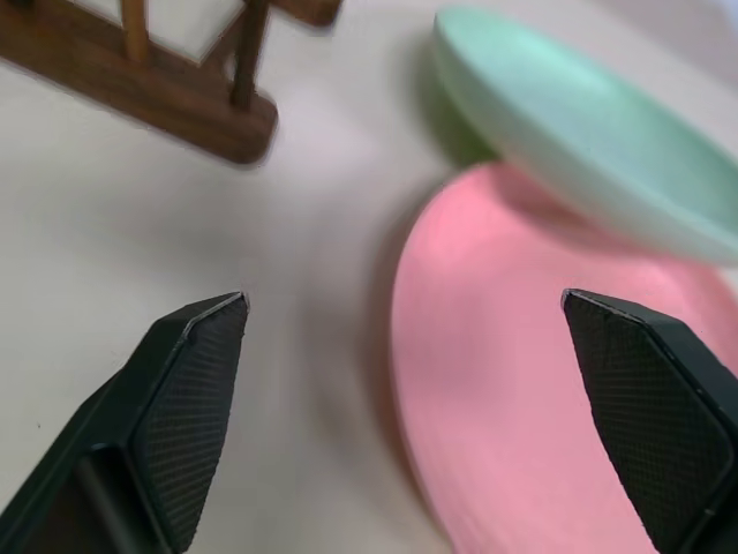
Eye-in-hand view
Estimate how far from the lens the surface at (205, 431) is.
1. 6.3 inches
2. 3.0 inches
3. 13.1 inches
2
What's the as-the-crow-flies distance from the surface at (328, 174) to the surface at (205, 431)?
1. 8.8 inches
2. 22.9 inches
3. 14.2 inches
4. 5.4 inches
4
The surface at (227, 357) further away than the surface at (489, 294)?
1. No
2. Yes
1
